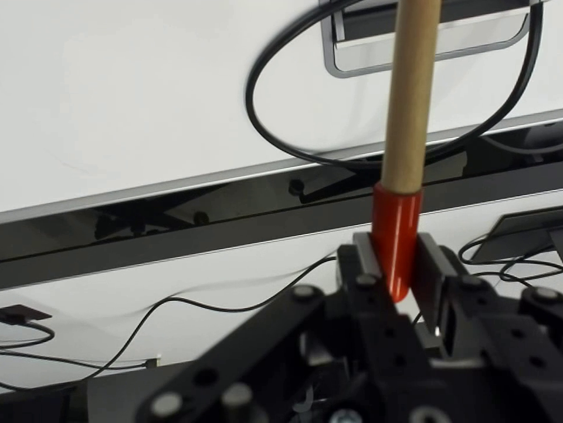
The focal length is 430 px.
Input: What's the camera's distance to point x=145, y=80 in inches? Answer in JSON.
Output: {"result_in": 13.4}
Input: Let me check the distance from point x=145, y=80 to point x=277, y=225. Answer in inches. Answer in JSON.
Output: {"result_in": 11.8}
Input: I'm checking: point x=114, y=325 further than 20 inches from the camera? Answer in JSON.
Output: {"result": true}
Input: Estimate the camera's range to point x=411, y=19. Answer in inches. Answer in JSON.
Output: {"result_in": 5.4}
